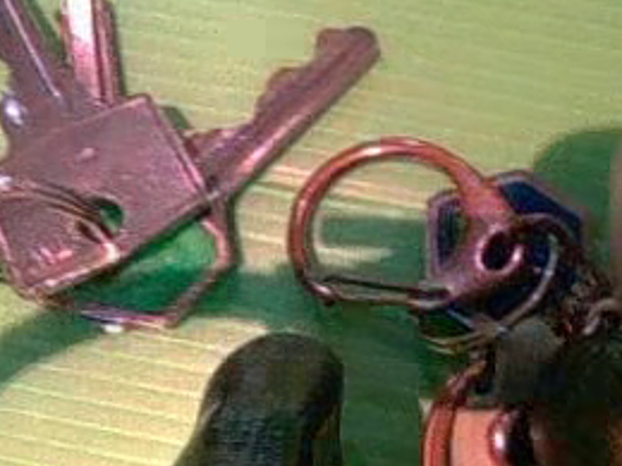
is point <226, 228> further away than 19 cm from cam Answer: no
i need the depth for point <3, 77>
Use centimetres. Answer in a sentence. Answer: Point <3, 77> has a depth from the camera of 13.3 cm.
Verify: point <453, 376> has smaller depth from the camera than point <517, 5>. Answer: yes
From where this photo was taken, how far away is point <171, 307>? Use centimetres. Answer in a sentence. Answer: Point <171, 307> has a depth from the camera of 11.9 cm.
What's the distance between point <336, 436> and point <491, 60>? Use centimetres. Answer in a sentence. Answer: Point <336, 436> and point <491, 60> sit about 6.3 cm from each other.
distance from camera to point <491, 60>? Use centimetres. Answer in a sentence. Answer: In camera coordinates, point <491, 60> has a depth of 13.0 cm.
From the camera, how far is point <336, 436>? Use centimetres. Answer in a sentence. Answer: The z-distance from the camera to point <336, 436> is 8.8 cm.
